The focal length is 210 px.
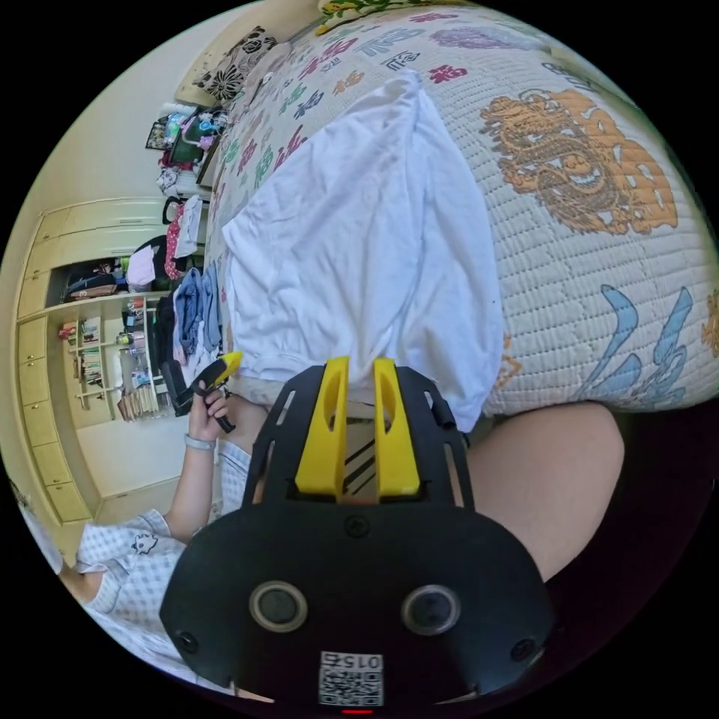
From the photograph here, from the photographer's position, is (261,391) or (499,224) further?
(261,391)

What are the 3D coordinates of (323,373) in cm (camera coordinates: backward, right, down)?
(-10.4, -1.9, 0.4)

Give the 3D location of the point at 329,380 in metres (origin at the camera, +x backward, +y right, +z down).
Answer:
(-0.098, -0.015, 0.008)

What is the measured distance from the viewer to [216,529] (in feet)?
0.13

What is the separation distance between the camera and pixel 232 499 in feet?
1.13

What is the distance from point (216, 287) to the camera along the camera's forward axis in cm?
51.4

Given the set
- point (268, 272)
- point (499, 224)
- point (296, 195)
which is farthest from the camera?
point (268, 272)

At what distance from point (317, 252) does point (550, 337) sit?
0.719 feet

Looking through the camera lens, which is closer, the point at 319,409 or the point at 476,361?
the point at 319,409

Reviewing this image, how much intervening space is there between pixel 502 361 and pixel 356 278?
13.1 centimetres

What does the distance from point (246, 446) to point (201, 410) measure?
14.4 cm

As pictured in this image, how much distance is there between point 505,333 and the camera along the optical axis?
0.375 ft

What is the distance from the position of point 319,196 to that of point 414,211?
0.13m

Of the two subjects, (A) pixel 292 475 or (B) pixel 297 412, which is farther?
(B) pixel 297 412

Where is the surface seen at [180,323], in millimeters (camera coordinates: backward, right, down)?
(-455, -504, -116)

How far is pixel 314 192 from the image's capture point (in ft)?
0.65

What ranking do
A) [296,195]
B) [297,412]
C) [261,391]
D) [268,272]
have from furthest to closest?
[261,391], [268,272], [296,195], [297,412]

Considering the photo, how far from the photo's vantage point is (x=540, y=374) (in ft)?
0.34

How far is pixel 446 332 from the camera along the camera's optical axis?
12.9cm

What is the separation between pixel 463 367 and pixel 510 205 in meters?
0.12

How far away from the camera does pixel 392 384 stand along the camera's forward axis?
9.6 cm

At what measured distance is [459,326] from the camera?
0.409ft

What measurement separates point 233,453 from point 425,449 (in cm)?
48.0
